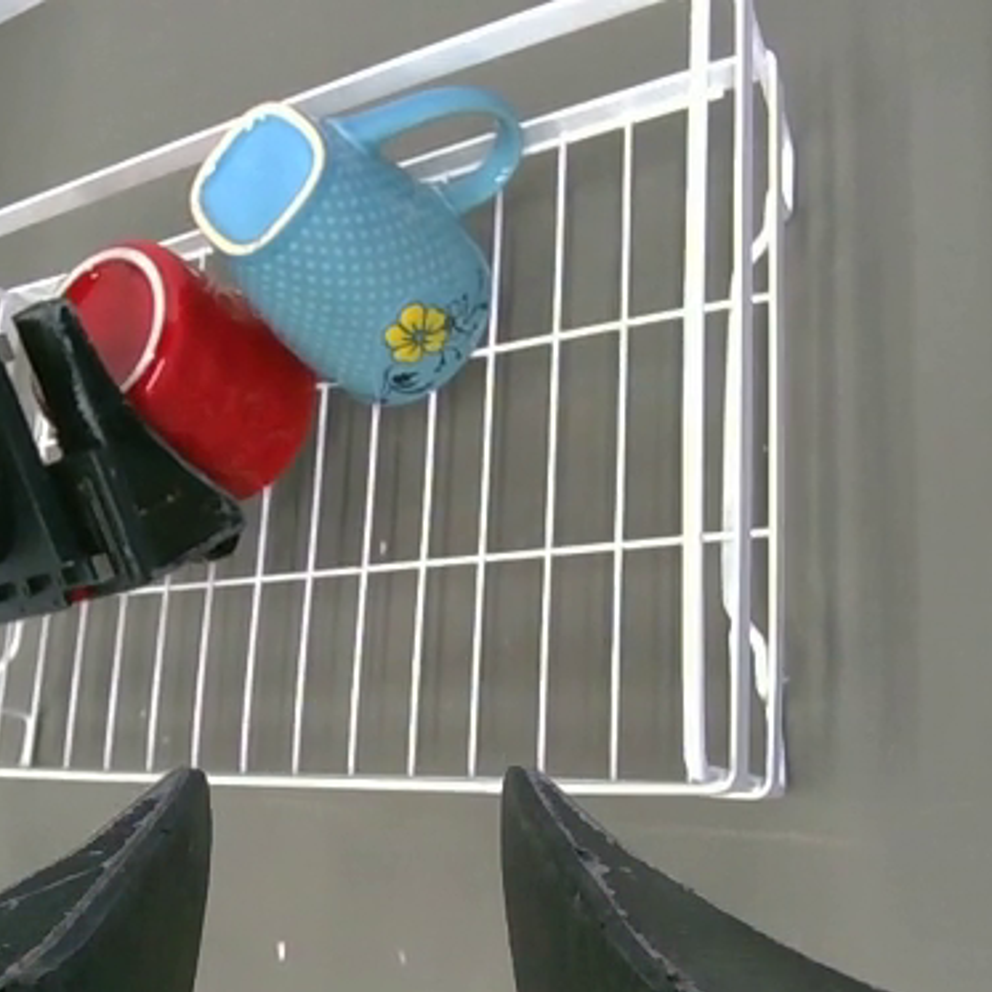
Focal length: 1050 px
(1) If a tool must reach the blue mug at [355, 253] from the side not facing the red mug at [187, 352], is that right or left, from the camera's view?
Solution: right
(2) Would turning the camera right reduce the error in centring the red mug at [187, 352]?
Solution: no
